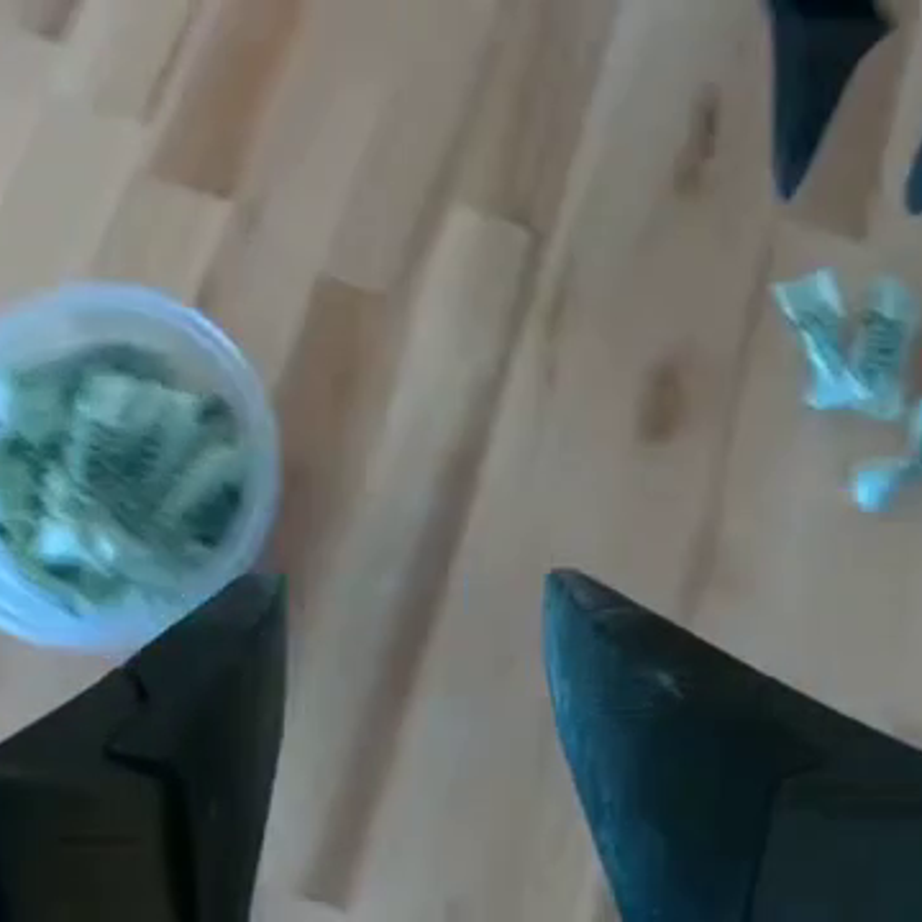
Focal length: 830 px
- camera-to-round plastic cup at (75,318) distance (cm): 24.9
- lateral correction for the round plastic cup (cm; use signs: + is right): -9.4
